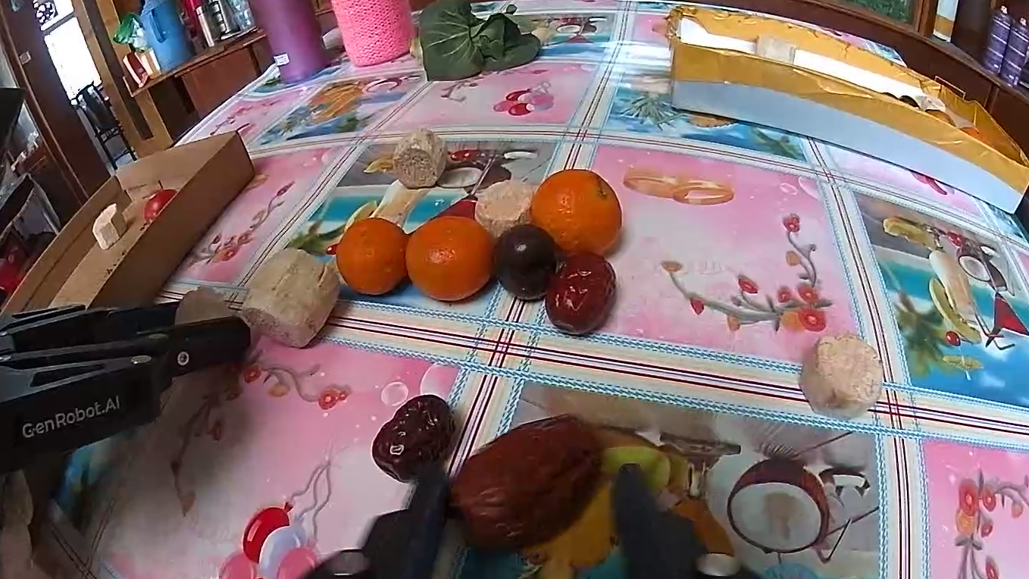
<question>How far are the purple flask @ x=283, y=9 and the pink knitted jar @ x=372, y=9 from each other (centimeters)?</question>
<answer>It comes to 12.5 cm.</answer>
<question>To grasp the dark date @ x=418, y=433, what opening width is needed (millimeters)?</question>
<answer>Approximately 18 mm.</answer>
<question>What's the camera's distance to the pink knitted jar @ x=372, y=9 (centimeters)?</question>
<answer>Somewhere near 34.7 cm.</answer>
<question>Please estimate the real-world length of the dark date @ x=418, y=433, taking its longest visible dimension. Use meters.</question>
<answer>Roughly 0.027 m at its longest.</answer>
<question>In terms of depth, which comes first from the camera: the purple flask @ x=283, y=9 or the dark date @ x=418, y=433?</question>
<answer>The dark date, it seems.</answer>
